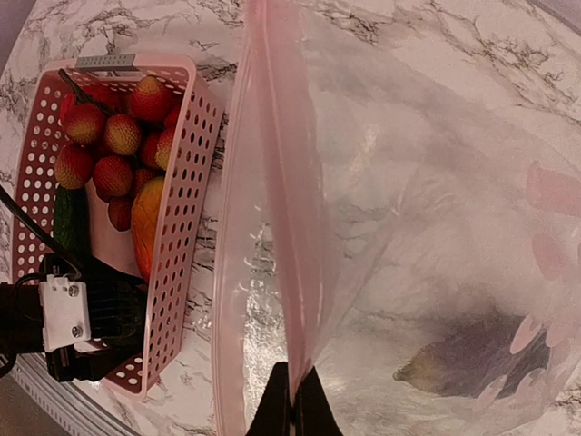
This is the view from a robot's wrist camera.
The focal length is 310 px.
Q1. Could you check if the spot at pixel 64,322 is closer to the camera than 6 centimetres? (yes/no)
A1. no

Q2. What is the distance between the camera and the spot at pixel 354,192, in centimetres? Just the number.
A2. 27.0

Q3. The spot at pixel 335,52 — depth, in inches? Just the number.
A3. 10.6

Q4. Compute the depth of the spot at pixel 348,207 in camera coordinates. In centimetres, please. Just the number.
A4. 27.1

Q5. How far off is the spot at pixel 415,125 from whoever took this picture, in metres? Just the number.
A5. 0.258

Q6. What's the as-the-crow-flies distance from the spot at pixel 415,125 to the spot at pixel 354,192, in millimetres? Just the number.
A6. 83

